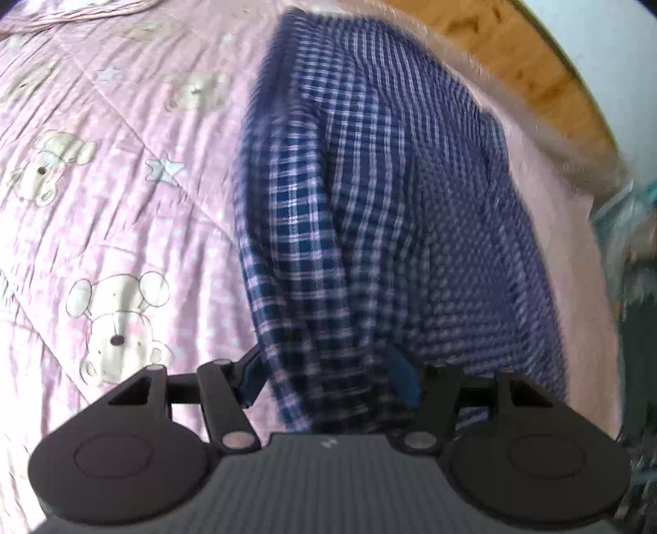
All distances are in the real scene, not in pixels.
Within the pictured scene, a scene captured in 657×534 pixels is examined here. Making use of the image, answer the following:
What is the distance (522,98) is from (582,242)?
346 millimetres

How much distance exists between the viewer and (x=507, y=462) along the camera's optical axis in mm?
47

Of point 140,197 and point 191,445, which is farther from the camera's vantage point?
point 140,197

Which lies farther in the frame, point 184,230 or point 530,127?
point 530,127

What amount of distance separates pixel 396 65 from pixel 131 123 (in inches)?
12.26

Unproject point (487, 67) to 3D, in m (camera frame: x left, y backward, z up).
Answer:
(-0.296, -0.429, 0.417)

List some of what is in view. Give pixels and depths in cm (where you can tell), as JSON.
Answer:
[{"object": "navy plaid garment", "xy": [369, 198]}, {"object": "wooden board", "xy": [512, 61], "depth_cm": 40.2}, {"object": "pink bear-print quilt", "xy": [103, 205], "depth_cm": 13.5}]

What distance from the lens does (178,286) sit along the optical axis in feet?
0.48

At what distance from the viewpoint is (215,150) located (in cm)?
17.9

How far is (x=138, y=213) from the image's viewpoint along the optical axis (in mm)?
145

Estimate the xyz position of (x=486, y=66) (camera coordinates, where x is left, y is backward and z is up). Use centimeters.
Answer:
(-29.3, -42.8, 41.7)

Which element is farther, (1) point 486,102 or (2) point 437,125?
(1) point 486,102

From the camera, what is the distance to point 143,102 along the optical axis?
161 mm

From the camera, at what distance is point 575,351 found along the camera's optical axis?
37.4 cm

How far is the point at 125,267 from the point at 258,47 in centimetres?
24.4

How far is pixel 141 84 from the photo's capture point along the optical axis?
0.16 meters

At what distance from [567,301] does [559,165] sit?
0.46 metres

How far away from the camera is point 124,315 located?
12.8cm
